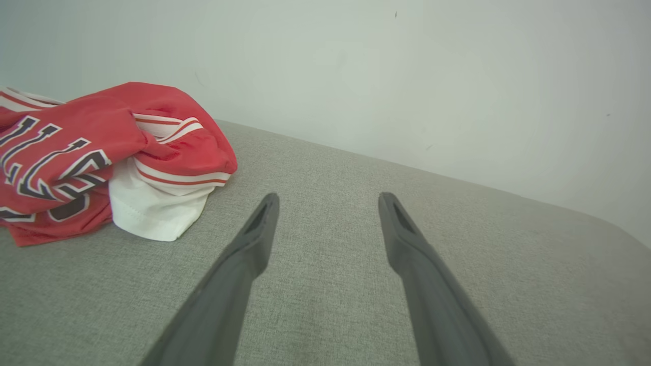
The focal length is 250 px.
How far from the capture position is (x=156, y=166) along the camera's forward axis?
7.86 inches

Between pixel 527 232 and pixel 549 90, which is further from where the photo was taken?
pixel 549 90

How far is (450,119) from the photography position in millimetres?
590

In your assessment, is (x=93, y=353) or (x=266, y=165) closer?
(x=93, y=353)

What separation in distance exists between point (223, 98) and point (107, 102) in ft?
1.354

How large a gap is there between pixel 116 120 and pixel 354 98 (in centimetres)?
47.9

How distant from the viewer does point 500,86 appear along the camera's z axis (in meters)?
0.543

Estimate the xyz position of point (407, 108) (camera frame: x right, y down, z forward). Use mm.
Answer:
(194, -208, 582)

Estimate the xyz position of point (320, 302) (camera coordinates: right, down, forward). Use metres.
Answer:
(-0.005, 0.088, 0.199)

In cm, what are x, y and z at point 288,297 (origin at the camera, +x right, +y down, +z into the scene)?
(-3.1, 8.3, 19.6)

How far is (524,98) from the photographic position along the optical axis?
0.553m

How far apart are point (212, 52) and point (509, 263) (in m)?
0.677

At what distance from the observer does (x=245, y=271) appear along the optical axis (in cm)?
7.5

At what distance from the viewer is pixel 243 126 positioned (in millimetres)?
467

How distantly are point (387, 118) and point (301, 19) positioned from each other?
0.287 meters

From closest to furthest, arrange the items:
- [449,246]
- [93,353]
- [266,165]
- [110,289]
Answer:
[93,353]
[110,289]
[449,246]
[266,165]

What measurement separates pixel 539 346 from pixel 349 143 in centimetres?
52.1

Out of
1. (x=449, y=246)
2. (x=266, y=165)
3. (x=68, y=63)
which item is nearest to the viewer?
(x=449, y=246)

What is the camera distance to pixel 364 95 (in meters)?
0.573

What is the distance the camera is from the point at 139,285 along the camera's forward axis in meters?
0.179

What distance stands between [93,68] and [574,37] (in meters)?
1.107

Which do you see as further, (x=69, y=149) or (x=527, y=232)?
(x=527, y=232)

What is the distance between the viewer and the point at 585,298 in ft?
0.876
